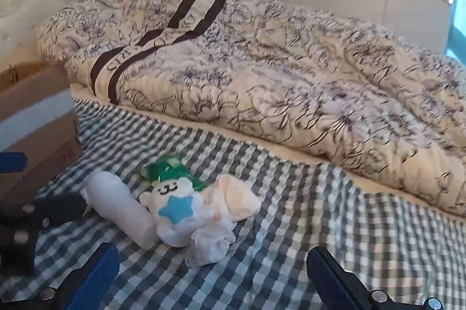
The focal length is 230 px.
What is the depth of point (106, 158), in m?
0.306
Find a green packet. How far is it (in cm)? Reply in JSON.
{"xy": [169, 167], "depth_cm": 24.9}
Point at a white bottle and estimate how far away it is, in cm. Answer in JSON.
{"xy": [104, 192], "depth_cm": 21.0}
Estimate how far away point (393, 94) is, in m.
0.327
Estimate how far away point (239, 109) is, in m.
0.336
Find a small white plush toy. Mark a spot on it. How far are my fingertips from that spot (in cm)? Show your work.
Where the fingertips would meet: pixel (215, 243), depth ≈ 12.9 cm
Small white plush toy: pixel (179, 211), depth ≈ 18.2 cm
Ahead = object depth - fingertip depth = 18.2 - 12.9 = 5.3 cm
Right of the fingertips ≈ -2.8 cm
Down from the fingertips ≈ -1.1 cm
Distance = √(ahead² + right² + down²) = √(5.3² + (-2.8)² + (-1.1)²) = 6.1 cm
